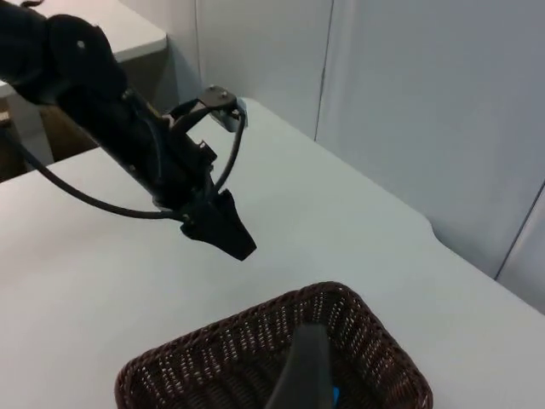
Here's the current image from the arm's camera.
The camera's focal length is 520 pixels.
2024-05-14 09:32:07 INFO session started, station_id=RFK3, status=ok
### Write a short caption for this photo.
Black robot arm over a white table

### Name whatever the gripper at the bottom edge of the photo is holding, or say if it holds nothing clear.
Nothing that can be clearly seen

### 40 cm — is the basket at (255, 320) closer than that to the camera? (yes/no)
No

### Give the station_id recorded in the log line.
RFK3

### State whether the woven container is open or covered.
It is open at the top.

